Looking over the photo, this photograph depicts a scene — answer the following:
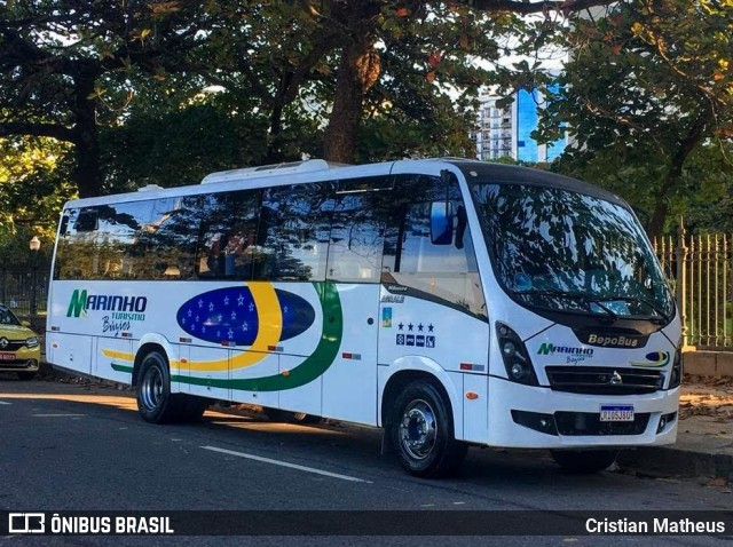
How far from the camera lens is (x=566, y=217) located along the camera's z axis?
30.6 feet

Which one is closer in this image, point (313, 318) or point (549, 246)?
point (549, 246)

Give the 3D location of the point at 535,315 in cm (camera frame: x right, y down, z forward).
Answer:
(150, 37, 841)

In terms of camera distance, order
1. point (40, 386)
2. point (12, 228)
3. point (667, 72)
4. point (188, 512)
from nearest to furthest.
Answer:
point (188, 512), point (667, 72), point (40, 386), point (12, 228)

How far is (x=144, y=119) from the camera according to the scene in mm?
21641

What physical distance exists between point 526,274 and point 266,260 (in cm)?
382

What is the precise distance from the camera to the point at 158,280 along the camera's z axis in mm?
13289

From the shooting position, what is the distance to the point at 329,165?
444 inches

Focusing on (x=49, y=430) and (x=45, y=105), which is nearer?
(x=49, y=430)

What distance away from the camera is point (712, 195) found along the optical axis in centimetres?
1680

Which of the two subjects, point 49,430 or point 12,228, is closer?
point 49,430

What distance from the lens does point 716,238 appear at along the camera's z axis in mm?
16500

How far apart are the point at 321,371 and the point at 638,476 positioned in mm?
3604

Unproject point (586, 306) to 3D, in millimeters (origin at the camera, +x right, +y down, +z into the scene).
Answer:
(2031, 301, 8703)

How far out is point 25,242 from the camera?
180ft

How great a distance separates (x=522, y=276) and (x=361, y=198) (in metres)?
2.32

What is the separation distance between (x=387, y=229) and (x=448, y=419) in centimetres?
213

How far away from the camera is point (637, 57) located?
1328 centimetres

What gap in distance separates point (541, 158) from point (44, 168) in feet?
121

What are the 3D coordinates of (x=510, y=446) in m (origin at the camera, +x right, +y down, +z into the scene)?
(1.26, 1.53, 8.30)

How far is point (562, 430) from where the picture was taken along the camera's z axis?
27.7ft

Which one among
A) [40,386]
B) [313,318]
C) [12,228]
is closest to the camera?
[313,318]

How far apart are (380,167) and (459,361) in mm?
2467
